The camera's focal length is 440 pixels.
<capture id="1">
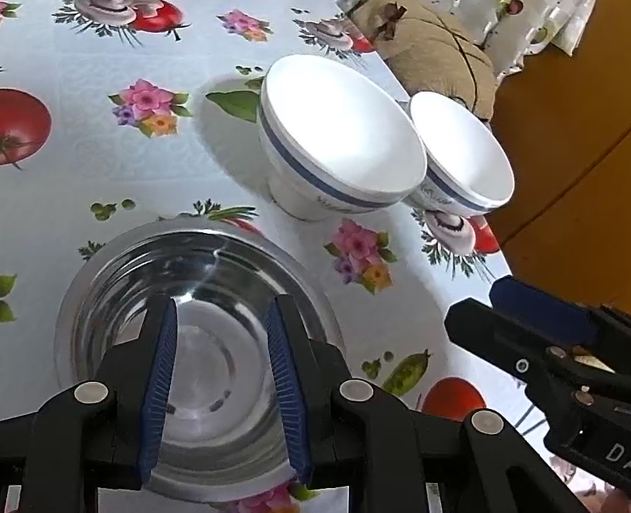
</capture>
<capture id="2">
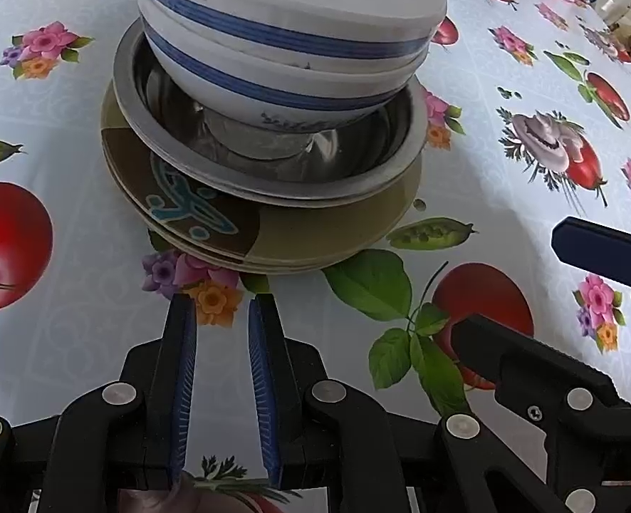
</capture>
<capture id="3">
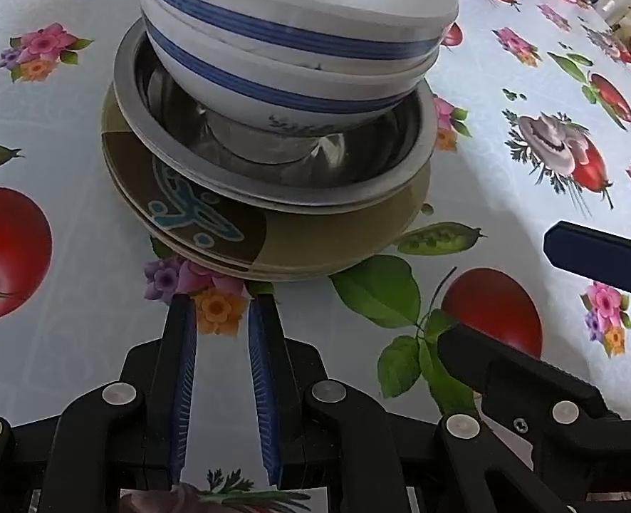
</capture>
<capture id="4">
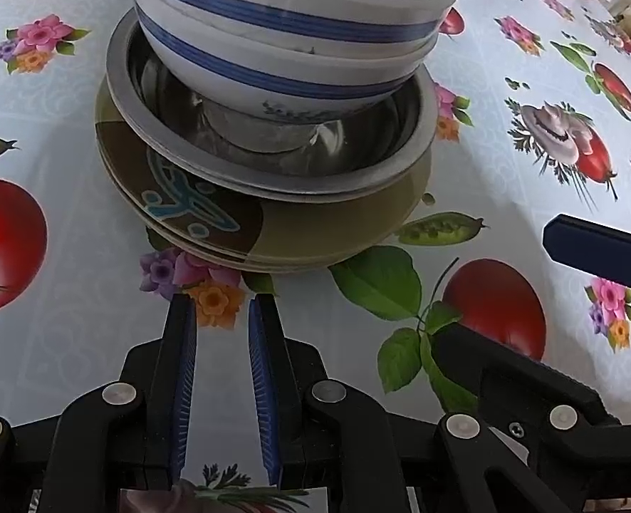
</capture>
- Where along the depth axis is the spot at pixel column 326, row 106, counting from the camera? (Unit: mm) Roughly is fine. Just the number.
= 123
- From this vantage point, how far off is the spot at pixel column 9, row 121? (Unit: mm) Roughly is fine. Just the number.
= 175
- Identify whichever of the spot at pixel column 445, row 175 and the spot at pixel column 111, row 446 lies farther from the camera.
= spot at pixel column 445, row 175
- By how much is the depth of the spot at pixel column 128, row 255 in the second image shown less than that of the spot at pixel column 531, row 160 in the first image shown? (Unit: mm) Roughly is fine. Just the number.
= 781
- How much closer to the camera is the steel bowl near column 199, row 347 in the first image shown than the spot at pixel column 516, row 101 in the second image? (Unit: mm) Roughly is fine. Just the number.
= 92
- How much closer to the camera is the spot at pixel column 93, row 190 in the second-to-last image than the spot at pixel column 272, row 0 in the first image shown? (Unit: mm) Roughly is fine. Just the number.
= 256
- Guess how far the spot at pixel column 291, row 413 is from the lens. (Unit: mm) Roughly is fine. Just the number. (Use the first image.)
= 86
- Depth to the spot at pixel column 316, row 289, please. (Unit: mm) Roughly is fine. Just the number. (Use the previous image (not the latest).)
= 191
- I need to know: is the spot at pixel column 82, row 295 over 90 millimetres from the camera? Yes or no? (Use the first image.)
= Yes
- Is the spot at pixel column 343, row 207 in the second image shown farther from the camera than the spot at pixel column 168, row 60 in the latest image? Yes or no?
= Yes
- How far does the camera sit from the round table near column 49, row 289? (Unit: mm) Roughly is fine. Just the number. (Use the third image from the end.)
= 159
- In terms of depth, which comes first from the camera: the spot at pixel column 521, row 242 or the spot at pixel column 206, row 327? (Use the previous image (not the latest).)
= spot at pixel column 206, row 327
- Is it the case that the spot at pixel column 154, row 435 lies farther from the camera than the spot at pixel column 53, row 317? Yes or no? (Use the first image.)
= No
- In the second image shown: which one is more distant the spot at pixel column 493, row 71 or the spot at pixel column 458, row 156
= spot at pixel column 493, row 71
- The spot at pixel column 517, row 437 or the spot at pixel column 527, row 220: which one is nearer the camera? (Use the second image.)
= spot at pixel column 517, row 437
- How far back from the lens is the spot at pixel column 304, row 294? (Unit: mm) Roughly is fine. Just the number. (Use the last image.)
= 183
